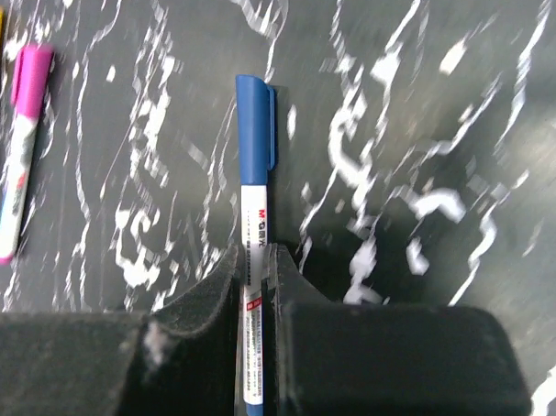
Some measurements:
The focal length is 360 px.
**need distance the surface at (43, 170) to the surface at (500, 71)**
234 millimeters

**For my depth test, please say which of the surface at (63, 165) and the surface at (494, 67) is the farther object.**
The surface at (63, 165)

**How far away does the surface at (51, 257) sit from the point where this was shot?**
223 millimeters

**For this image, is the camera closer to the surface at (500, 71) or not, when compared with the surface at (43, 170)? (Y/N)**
Y

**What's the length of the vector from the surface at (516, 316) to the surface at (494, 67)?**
81 millimeters

